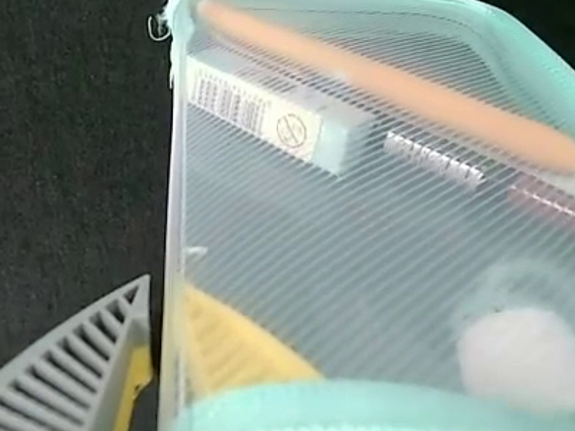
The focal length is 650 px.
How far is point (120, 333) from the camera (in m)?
0.104
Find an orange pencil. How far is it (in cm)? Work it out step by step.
Position in the image: (513, 134)
Endpoints: (394, 105), (407, 72)
Apparent size = √((407 - 394)² + (105 - 72)²) = 35 px
Physical size ≈ 1.0 cm
Distance = focal length × physical size / apparent size = 650 × 1.0 / 35 = 18.6 cm
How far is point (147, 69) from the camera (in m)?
0.236
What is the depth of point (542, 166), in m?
0.170
